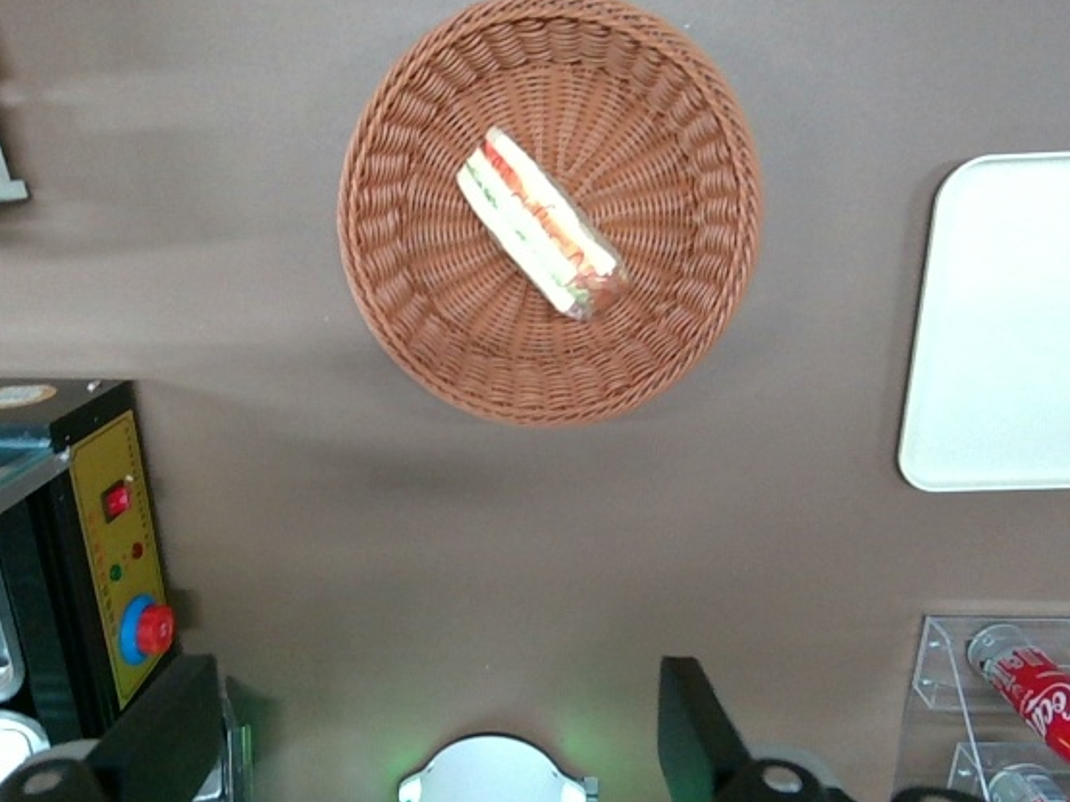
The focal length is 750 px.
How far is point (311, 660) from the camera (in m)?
0.717
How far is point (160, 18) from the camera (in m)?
0.534
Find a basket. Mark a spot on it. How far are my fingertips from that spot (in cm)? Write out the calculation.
Where the fingertips would meet: pixel (445, 667), depth ~ 16.3 cm
Basket: pixel (438, 334), depth ~ 58.2 cm
Forward = object depth - fingertip depth = 58.2 - 16.3 = 41.9 cm
Right of the fingertips ~ -3.6 cm
Down from the fingertips ~ -12.5 cm
Straight-line distance = sqrt(forward**2 + right**2 + down**2) = sqrt(41.9**2 + (-3.6)**2 + (-12.5)**2) = 43.9 cm
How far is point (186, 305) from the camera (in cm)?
60.4
